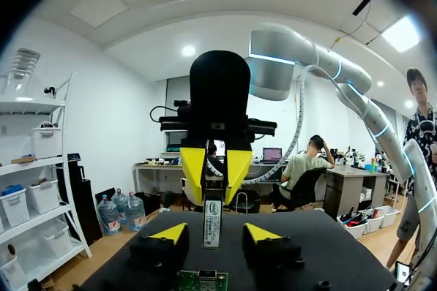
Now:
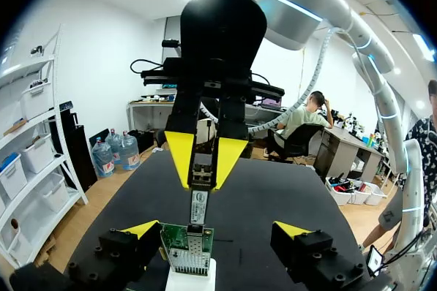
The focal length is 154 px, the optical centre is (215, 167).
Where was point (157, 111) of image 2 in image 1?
[162, 175]
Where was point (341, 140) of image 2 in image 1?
[345, 175]
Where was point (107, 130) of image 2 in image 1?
[113, 189]
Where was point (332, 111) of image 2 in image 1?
[331, 150]
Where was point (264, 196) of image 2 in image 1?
hidden
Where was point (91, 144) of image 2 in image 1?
[97, 200]
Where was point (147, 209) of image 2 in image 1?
hidden
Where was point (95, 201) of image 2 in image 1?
[100, 255]
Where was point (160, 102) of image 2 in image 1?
[165, 165]
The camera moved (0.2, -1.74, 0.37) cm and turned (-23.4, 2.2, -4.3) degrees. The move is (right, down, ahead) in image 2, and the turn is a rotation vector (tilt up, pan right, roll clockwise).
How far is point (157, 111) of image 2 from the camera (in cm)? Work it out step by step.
Match in image 1: (162, 175)
Lens distortion: too large to triangulate
Depth by eye ~ 303.6 cm
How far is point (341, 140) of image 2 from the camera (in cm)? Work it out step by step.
Match in image 1: (345, 175)
Lens distortion: too large to triangulate
Depth by eye ~ 129.5 cm
